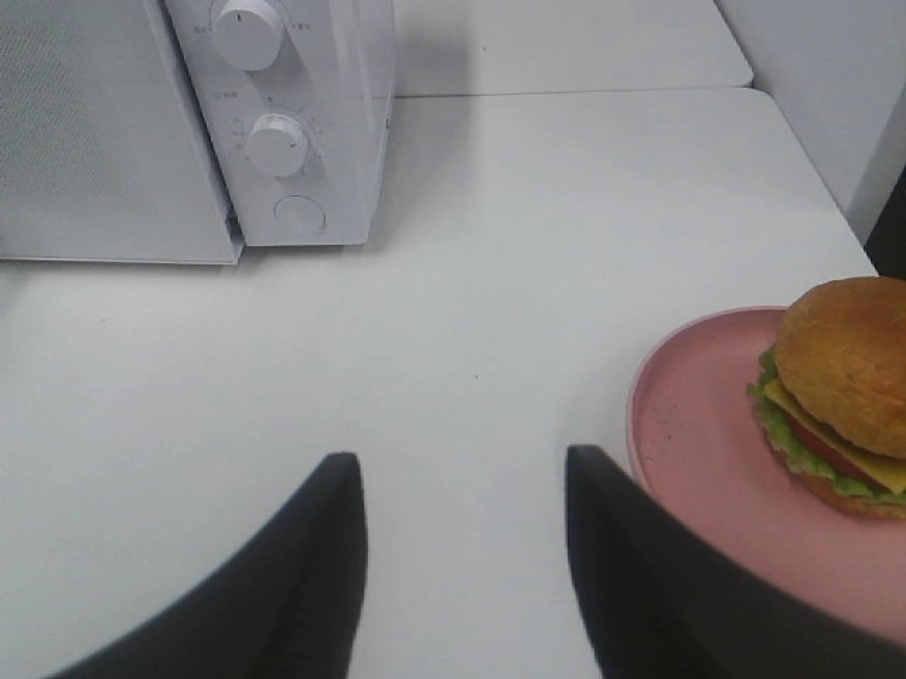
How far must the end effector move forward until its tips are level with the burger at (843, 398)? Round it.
about 0.19 metres
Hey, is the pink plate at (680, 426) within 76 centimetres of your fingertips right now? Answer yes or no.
yes
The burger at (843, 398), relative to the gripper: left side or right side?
right
